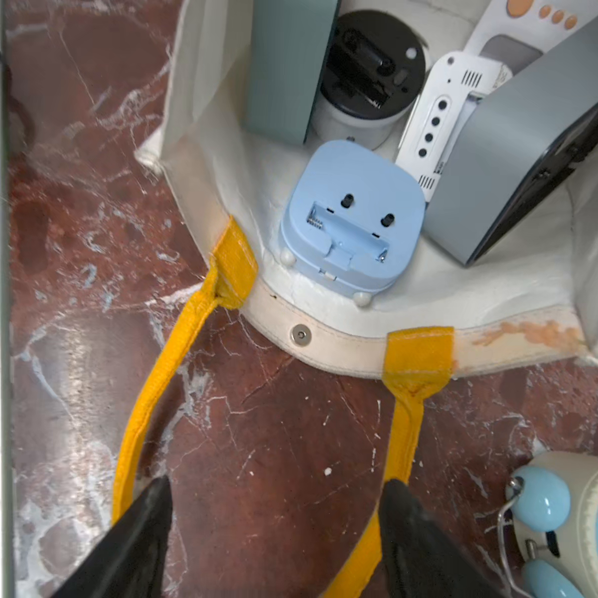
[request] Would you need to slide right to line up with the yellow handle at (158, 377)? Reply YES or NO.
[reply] NO
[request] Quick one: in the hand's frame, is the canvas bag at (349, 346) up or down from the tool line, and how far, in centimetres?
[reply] For the arm to point straight at the canvas bag at (349, 346), its up/down shift in the gripper's frame is 4.1 centimetres down.
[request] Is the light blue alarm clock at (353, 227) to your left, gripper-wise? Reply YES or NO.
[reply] NO
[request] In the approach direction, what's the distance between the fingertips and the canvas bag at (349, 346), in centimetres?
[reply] Along where the gripper points, the separation between its tips and the canvas bag at (349, 346) is 13.1 centimetres.
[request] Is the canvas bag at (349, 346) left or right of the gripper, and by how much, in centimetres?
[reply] With respect to the gripper tips, the lateral displacement of the canvas bag at (349, 346) is 5.0 centimetres to the right.
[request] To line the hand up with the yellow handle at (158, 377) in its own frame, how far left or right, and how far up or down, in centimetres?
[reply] To line the gripper up with the yellow handle at (158, 377) in its own frame, it should move 6.3 centimetres to the left and 2.8 centimetres down.
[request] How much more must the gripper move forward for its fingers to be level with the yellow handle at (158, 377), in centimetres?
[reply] The approach depth from the fingertips to the yellow handle at (158, 377) is about 8.2 centimetres.
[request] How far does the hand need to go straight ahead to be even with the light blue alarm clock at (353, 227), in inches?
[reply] The remaining forward travel before the fingers are even with the light blue alarm clock at (353, 227) is 6.2 inches.
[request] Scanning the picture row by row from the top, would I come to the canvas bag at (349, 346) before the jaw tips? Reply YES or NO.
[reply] YES.
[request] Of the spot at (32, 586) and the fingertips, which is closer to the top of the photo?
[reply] The fingertips are nearer the top of the photo than the spot at (32, 586).
